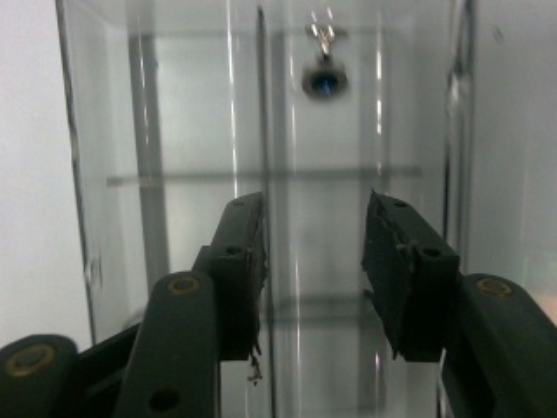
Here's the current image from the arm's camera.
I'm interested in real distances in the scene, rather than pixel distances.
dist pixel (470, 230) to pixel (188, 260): 5.0 inches
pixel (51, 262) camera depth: 6.6 inches
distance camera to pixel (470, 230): 6.7 inches
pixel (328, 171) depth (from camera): 6.5 inches
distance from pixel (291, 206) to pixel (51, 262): 4.4 inches
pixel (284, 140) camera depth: 6.4 inches
